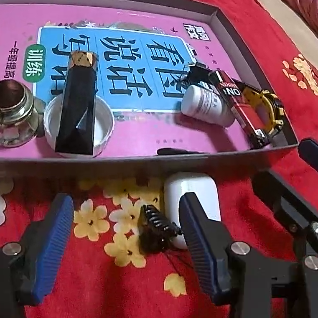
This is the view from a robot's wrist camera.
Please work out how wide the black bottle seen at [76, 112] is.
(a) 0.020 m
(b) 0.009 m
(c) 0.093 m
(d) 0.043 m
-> a
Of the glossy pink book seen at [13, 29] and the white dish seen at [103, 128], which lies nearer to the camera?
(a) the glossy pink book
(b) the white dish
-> b
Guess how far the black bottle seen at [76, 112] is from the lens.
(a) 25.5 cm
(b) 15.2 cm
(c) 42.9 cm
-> b
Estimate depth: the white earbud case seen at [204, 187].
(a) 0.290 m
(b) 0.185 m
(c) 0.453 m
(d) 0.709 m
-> b
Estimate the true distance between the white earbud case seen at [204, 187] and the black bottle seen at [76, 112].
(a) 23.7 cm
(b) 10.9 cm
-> b
